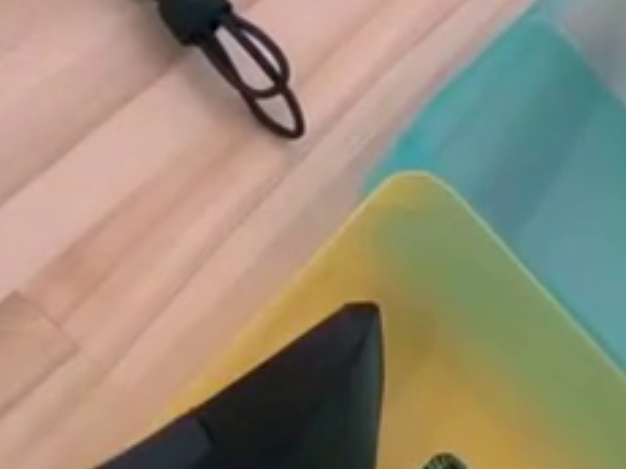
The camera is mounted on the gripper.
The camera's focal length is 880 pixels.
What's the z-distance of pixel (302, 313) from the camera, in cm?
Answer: 32.3 centimeters
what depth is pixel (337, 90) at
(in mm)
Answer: 364 millimeters
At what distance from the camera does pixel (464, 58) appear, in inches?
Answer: 15.7 inches
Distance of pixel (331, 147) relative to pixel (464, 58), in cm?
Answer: 9.0 centimeters
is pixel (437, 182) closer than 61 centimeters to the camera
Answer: yes
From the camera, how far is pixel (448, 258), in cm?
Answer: 30.2 centimeters
